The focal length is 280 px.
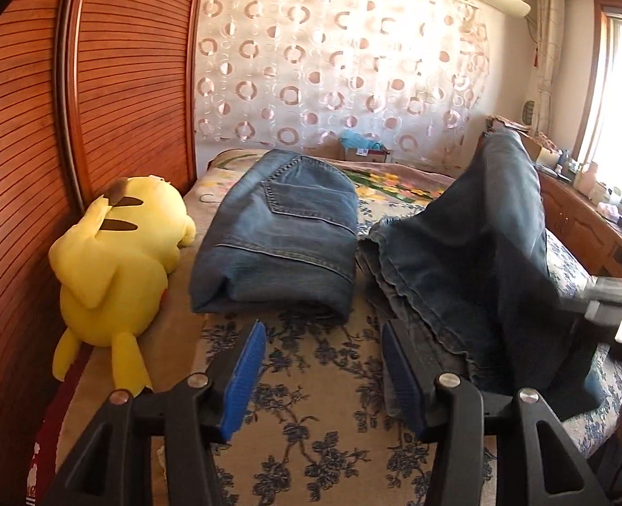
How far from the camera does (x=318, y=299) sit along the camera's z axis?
219 mm

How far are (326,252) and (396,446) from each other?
0.18 m

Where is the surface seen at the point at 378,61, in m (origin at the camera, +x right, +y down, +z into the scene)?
(0.462, -1.374, 1.626)

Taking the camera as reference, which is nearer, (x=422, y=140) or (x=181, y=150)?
(x=181, y=150)

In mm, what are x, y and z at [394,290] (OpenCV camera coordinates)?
(79, 35, 257)

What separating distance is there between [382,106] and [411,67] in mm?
389

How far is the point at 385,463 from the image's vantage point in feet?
0.51

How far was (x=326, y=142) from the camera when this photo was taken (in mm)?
2004

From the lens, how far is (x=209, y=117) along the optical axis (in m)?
1.85

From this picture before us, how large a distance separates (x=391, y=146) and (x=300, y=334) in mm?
2080

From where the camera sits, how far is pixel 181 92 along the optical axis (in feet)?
2.95

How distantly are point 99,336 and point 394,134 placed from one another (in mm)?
2151

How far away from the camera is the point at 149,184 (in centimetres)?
53.0

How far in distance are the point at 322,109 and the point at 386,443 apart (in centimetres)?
206.2

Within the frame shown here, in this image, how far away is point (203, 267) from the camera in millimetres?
213

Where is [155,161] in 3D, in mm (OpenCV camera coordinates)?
(-537, -310, 819)

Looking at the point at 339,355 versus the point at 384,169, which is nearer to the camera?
the point at 339,355

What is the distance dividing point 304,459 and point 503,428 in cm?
15.0

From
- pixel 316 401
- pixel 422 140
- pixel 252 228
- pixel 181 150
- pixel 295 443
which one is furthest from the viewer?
pixel 422 140

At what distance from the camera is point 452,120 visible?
182.6 centimetres

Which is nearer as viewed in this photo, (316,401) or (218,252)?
(316,401)

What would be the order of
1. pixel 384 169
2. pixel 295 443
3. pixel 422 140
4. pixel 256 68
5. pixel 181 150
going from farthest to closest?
pixel 422 140, pixel 256 68, pixel 384 169, pixel 181 150, pixel 295 443

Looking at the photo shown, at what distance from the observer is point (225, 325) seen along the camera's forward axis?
9.60 inches
